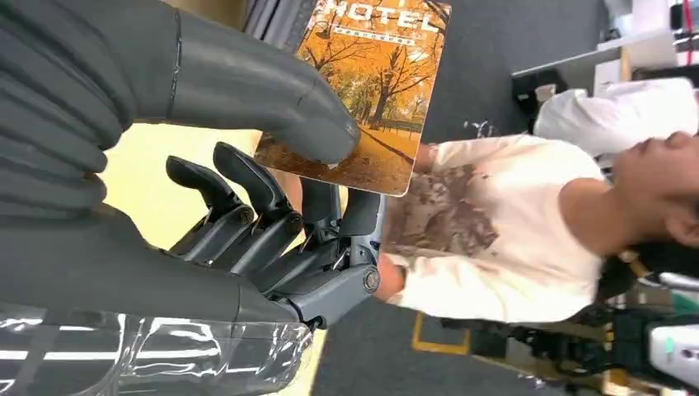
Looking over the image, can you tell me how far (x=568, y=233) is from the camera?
58.8 cm

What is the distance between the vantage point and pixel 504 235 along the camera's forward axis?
630 mm

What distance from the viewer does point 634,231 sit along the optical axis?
1.734ft

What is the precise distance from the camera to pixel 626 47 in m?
2.14

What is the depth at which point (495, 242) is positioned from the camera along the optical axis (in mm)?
631

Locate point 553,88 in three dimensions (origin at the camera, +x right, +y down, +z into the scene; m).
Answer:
(1.378, -0.757, 2.394)

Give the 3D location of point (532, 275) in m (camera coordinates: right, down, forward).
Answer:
(0.304, 0.126, 0.591)

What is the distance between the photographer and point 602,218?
1.829ft

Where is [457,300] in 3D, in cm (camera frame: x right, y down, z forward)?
(18.0, 16.8, 59.7)

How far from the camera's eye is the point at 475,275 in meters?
0.60

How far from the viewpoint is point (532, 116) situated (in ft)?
8.36

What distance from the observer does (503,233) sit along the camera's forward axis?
0.63m
